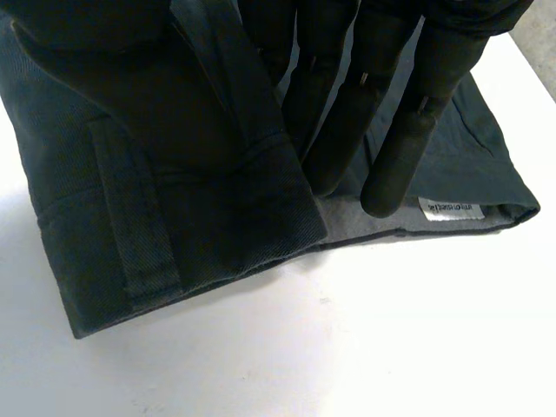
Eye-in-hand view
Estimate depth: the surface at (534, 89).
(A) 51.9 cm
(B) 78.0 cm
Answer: A
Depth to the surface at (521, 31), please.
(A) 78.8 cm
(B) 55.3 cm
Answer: B
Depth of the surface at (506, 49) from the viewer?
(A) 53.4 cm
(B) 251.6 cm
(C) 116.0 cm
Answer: A
